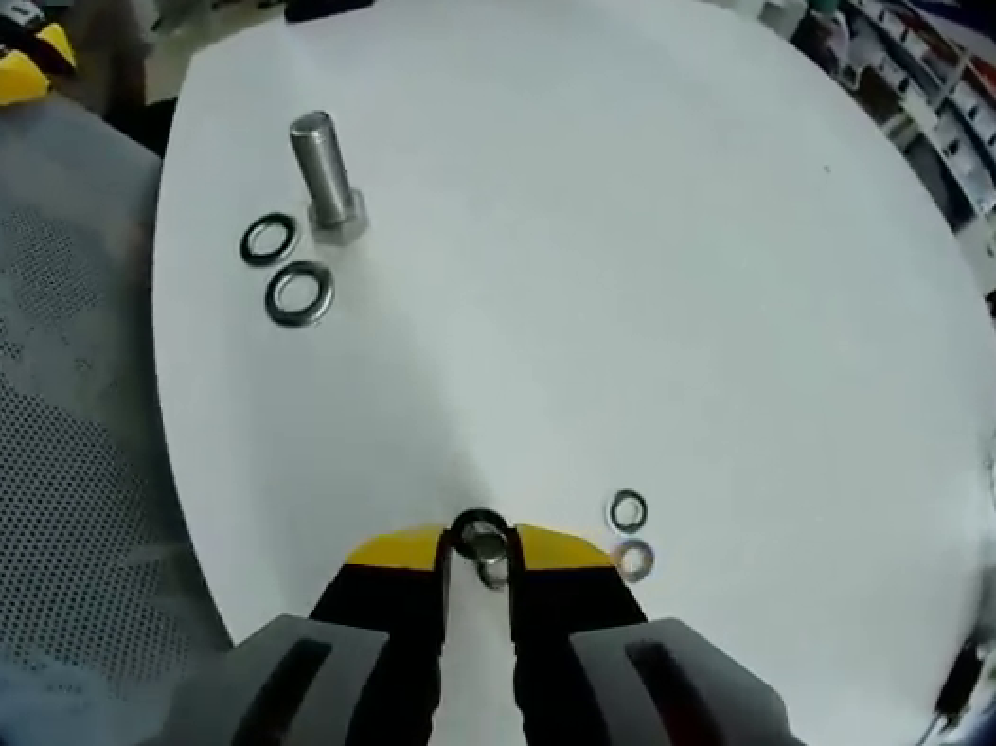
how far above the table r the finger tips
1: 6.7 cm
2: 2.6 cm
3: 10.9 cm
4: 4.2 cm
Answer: 2: 2.6 cm
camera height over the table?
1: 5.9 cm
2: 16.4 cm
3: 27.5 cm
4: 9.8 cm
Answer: 2: 16.4 cm
